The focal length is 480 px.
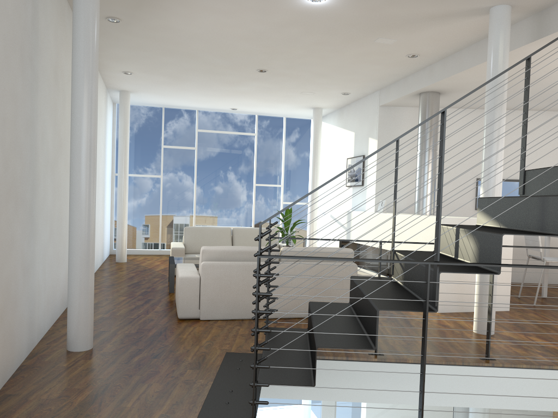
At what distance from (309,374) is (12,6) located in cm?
223

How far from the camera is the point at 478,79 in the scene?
474 centimetres

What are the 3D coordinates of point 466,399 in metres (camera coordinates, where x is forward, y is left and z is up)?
(2.92, -1.13, -1.07)

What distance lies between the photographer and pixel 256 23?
4.00m

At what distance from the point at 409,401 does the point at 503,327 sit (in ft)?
4.37

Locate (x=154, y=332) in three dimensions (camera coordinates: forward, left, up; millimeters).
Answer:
(3319, 856, -765)

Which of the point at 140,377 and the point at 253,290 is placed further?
the point at 253,290

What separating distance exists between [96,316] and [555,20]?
401cm

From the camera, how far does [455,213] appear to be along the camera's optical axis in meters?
6.19

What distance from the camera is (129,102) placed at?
6.78 m

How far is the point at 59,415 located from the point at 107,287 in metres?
3.02

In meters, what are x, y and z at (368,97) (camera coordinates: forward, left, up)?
(6.47, -1.20, 1.66)

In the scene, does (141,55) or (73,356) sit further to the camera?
(141,55)

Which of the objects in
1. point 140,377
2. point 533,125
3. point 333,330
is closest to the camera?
point 333,330

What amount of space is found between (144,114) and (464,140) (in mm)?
4878

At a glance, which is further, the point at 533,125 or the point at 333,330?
the point at 533,125

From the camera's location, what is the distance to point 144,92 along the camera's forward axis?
22.3ft

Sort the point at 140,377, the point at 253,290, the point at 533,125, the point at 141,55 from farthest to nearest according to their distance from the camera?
the point at 533,125, the point at 141,55, the point at 253,290, the point at 140,377

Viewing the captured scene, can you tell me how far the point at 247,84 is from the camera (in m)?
6.09

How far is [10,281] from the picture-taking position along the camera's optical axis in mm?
2384

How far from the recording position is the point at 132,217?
308 inches

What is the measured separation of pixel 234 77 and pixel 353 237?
244 cm

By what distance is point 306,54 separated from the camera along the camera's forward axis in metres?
4.80
